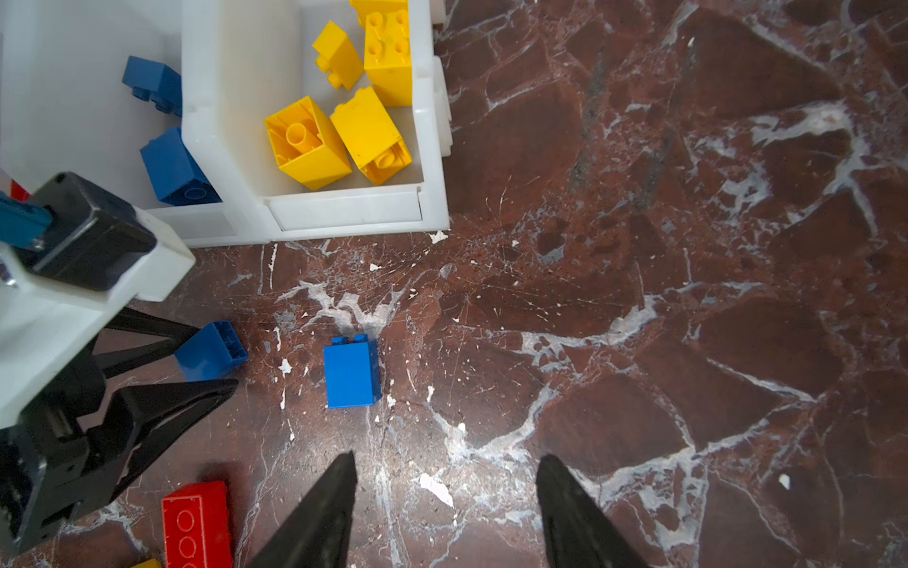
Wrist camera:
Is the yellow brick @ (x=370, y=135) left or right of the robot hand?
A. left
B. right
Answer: A. left
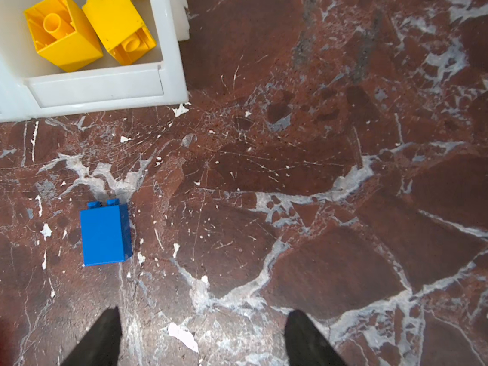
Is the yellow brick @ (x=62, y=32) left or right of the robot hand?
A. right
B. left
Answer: B. left
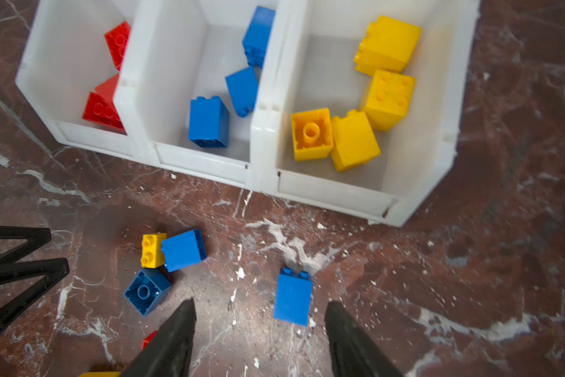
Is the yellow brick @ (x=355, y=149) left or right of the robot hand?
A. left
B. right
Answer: B. right
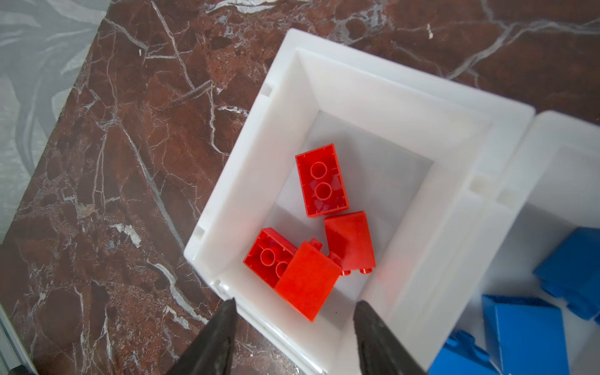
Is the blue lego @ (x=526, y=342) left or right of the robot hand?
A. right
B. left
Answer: A. right
